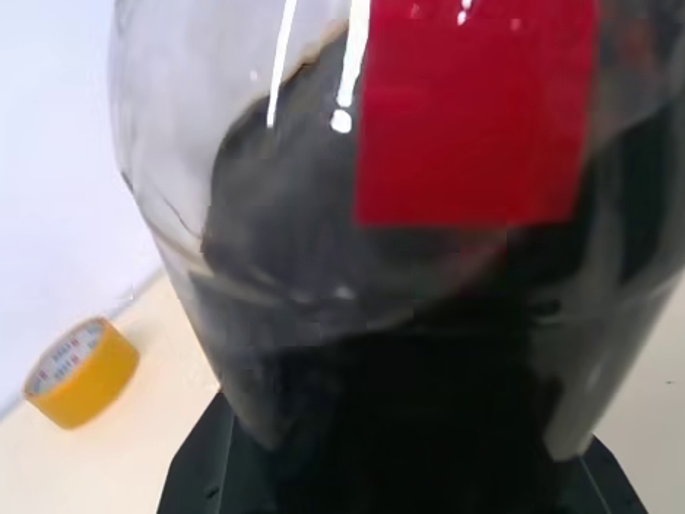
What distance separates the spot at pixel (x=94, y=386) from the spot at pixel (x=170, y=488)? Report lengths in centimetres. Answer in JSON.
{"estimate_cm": 43.9}
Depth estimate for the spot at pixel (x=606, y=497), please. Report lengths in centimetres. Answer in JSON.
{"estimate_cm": 6.5}
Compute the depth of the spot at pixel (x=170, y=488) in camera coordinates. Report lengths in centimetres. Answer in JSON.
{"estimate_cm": 6.4}
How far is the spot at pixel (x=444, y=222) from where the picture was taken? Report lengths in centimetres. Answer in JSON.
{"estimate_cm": 6.8}
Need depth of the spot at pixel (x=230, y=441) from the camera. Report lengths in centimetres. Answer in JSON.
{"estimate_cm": 6.8}
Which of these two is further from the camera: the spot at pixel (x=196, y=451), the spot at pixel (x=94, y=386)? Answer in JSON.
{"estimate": "spot at pixel (x=94, y=386)"}
